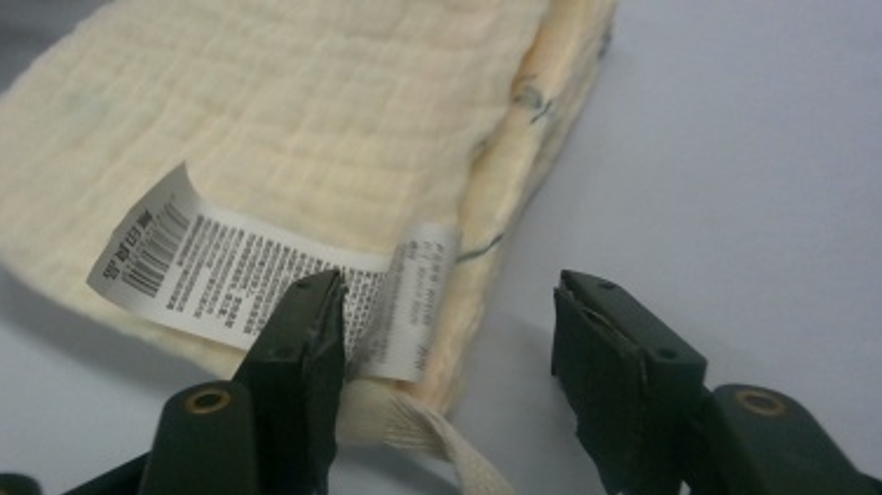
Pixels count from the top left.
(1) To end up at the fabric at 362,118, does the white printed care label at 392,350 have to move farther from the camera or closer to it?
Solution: farther
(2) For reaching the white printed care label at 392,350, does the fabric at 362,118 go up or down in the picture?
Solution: down
